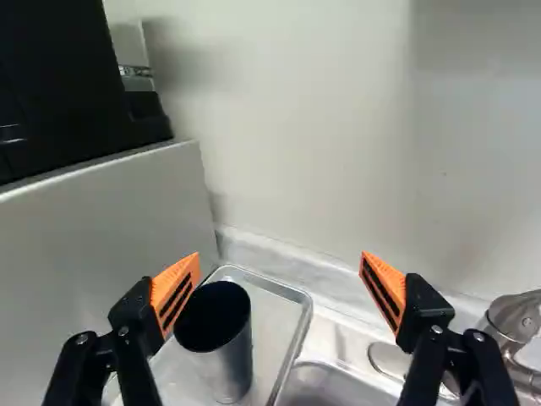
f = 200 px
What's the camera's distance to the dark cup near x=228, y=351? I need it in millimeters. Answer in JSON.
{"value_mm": 214}
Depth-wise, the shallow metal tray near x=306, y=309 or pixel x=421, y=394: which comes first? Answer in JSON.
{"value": "pixel x=421, y=394"}
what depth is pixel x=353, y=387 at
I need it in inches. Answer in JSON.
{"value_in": 12.4}
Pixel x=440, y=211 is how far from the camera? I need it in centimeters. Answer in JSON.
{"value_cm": 30.6}
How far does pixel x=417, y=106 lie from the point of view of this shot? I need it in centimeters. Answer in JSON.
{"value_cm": 26.1}
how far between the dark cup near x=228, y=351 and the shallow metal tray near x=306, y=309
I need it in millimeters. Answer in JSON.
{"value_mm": 224}
